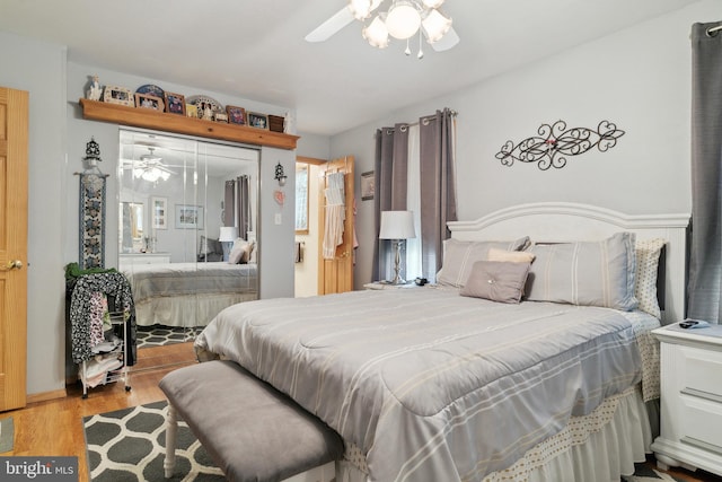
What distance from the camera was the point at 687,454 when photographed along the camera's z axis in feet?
6.00

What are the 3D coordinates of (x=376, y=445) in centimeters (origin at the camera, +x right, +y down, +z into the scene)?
(4, 54, 103)

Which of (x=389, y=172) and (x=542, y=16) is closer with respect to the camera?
(x=542, y=16)

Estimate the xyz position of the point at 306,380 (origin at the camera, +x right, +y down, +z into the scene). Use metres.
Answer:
(-0.19, 0.49, 1.37)

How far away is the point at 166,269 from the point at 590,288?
3353 millimetres

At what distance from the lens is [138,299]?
3.38 metres

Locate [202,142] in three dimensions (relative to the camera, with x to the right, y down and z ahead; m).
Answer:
(-1.51, -0.93, 3.71)

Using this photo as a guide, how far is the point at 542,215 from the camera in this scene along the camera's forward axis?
2.95m

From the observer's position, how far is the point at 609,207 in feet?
8.78

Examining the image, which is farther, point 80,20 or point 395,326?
point 80,20

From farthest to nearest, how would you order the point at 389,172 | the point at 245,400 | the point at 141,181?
1. the point at 389,172
2. the point at 141,181
3. the point at 245,400

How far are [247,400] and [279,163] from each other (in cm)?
309

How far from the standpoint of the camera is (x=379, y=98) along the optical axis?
3.93 metres

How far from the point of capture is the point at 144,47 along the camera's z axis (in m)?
2.90

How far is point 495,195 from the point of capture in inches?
133

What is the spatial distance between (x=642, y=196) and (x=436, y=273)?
5.76 feet

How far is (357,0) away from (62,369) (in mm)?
3131

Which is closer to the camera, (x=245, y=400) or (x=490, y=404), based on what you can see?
(x=490, y=404)

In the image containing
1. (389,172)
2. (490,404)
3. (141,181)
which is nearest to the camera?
(490,404)

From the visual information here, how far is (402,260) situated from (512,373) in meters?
2.92

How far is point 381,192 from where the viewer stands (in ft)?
14.5

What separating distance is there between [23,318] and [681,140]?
4.36 metres

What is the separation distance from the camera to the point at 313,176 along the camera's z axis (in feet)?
19.7
